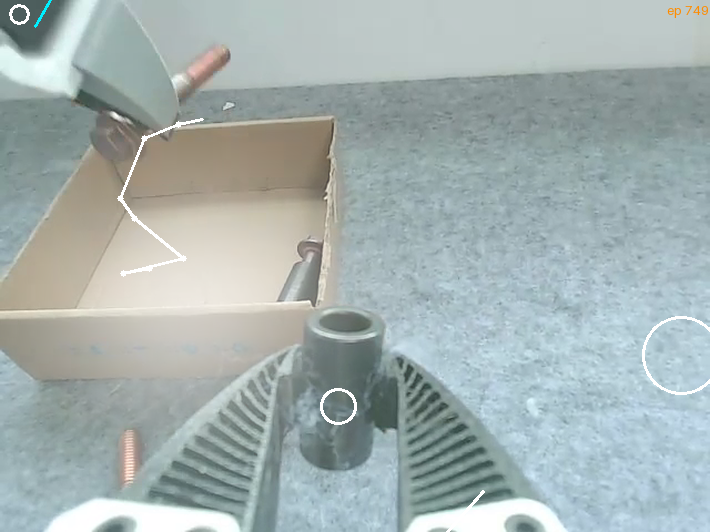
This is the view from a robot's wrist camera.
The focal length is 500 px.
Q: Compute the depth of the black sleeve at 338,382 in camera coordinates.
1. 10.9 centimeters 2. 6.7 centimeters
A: 1
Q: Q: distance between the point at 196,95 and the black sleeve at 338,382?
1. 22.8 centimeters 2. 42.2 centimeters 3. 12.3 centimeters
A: 2
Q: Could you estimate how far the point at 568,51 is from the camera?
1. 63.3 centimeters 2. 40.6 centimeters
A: 2
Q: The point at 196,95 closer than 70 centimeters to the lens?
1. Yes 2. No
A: 1
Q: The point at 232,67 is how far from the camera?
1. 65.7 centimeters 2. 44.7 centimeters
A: 2
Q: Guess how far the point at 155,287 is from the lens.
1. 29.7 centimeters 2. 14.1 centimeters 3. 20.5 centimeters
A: 1
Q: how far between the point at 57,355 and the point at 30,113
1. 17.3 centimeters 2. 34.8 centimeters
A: 2
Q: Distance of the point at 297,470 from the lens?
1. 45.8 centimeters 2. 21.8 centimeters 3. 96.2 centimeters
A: 2
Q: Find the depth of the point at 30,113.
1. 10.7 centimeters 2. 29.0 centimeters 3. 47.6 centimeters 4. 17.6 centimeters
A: 3
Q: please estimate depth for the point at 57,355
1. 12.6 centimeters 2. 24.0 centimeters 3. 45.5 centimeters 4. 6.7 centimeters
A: 2
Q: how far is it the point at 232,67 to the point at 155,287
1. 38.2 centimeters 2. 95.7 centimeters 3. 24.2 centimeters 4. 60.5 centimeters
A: 3
